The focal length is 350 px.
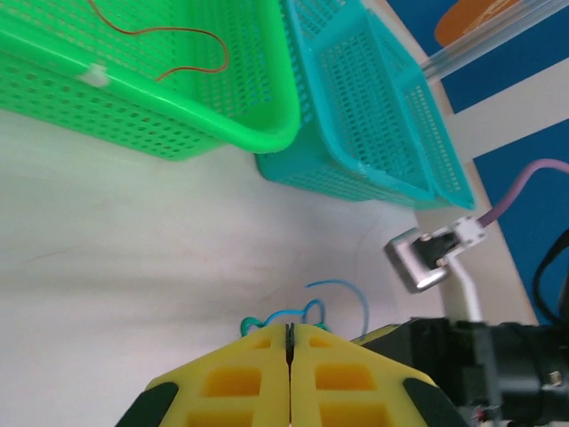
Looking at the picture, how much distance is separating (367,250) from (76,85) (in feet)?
1.32

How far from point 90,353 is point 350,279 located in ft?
0.99

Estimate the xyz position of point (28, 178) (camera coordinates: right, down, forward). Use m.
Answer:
(-0.149, -0.020, 0.201)

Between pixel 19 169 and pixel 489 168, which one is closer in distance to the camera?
pixel 19 169

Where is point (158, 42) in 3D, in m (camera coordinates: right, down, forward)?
(-0.115, -0.156, 0.316)

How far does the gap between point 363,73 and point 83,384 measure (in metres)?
0.52

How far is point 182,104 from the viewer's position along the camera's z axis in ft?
0.57

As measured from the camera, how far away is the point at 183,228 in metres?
0.27

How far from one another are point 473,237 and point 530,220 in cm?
53.0

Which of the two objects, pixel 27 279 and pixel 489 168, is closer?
pixel 27 279

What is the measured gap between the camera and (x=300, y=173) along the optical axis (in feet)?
1.11

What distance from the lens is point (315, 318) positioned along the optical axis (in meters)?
0.35

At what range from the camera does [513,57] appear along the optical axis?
2.307 ft

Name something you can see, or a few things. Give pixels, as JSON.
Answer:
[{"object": "loose red cable", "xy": [189, 29]}]

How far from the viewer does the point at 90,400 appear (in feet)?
0.61

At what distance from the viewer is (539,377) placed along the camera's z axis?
202mm

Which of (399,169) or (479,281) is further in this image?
(479,281)

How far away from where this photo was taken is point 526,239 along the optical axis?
0.64m
